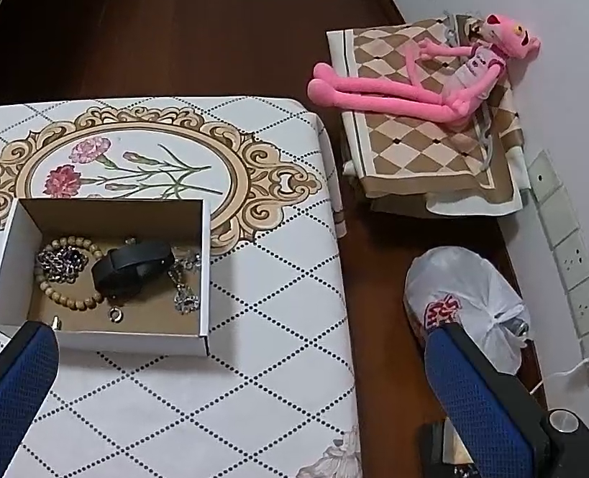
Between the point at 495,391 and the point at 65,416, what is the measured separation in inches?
14.09

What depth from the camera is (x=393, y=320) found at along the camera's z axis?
34.75 inches

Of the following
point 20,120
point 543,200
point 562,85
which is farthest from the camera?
point 543,200

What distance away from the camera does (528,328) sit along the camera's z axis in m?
0.72

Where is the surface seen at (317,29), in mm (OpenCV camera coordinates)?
(87, -668, 1317)

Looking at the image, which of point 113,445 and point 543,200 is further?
point 543,200

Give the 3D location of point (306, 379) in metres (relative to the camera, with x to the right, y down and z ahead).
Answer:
(0.013, 0.123, 0.376)

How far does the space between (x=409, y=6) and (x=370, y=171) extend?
77.1 cm

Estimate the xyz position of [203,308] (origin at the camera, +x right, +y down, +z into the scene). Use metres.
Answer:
(-0.066, 0.051, 0.320)

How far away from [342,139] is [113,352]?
2.126 feet

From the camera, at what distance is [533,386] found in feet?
2.56

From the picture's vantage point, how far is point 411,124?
847 mm

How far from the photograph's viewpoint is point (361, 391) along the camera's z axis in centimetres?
80.6

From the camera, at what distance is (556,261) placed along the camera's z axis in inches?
29.20

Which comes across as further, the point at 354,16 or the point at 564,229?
the point at 354,16

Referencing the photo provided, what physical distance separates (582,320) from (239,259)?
63.4 centimetres

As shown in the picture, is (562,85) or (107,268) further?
(562,85)

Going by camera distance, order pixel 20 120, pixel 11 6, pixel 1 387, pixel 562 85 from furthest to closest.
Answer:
pixel 11 6, pixel 562 85, pixel 20 120, pixel 1 387

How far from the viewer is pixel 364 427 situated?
2.537 ft

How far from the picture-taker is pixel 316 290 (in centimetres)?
41.5

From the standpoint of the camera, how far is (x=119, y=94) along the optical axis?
3.538 feet

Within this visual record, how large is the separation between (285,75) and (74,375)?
41.03 inches

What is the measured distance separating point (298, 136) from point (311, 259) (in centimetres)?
15.4
